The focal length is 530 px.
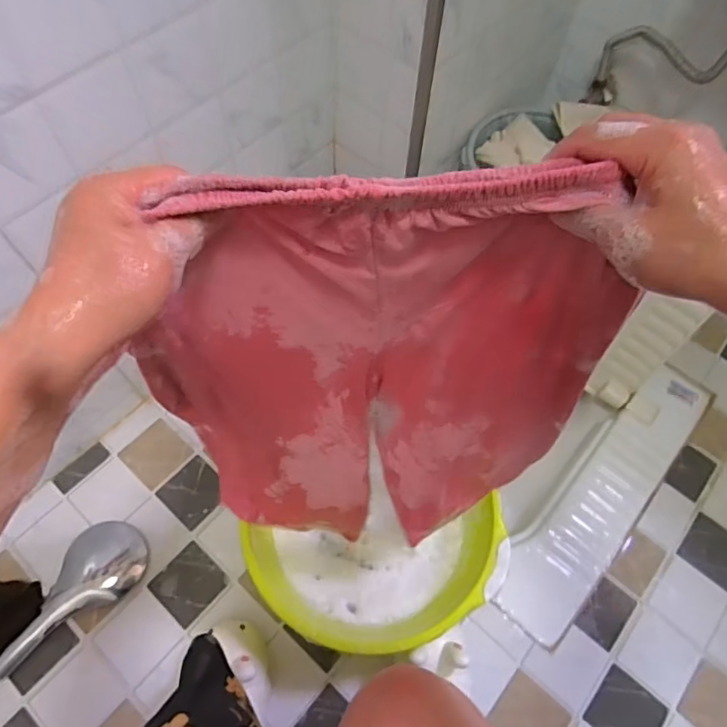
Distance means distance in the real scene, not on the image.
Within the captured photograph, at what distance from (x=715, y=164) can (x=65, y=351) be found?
0.31 m

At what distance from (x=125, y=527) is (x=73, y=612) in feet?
0.46

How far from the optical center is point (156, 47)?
0.57m

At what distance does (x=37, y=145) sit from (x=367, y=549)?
2.211 feet

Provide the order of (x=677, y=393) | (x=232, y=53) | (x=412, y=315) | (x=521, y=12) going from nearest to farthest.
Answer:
(x=412, y=315) → (x=232, y=53) → (x=521, y=12) → (x=677, y=393)

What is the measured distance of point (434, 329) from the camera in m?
0.43

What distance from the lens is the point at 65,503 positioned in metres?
0.87

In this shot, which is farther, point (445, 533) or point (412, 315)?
point (445, 533)

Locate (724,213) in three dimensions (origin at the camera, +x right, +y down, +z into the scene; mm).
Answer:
(165, -68, 242)

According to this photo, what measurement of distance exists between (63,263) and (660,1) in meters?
0.99

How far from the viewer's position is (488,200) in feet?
0.93

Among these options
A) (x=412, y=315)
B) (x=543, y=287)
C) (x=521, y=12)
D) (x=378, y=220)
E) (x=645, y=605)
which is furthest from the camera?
(x=645, y=605)

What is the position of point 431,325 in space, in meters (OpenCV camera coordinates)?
(0.055, -0.031, 0.430)

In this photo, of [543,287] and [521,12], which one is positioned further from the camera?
[521,12]

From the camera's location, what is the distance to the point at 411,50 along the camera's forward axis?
2.248 feet

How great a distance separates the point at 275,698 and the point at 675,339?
85.5 cm

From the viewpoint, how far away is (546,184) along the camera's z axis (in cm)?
27.6

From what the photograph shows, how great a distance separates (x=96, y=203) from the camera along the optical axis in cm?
25.5

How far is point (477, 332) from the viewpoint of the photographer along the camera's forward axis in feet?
1.43

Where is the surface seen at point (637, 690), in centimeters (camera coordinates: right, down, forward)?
(40.7, 48.6, 78.2)

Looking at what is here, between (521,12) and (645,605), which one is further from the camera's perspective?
(645,605)

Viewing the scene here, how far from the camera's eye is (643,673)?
79.1 cm

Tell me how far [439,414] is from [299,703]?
1.690 ft
